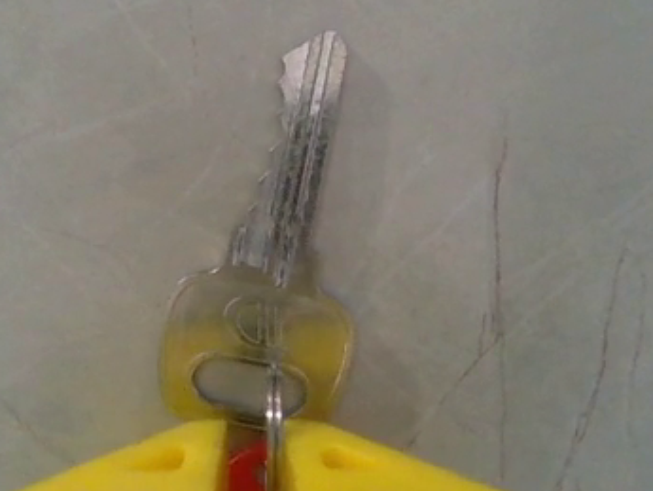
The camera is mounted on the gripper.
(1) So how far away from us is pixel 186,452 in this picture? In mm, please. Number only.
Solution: 82
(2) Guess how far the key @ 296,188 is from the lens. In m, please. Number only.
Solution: 0.098
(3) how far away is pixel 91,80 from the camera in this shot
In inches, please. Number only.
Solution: 3.7
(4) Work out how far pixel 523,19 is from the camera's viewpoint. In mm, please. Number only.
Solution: 99
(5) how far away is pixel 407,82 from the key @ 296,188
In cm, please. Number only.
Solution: 2.0
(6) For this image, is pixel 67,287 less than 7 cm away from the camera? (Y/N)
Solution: N
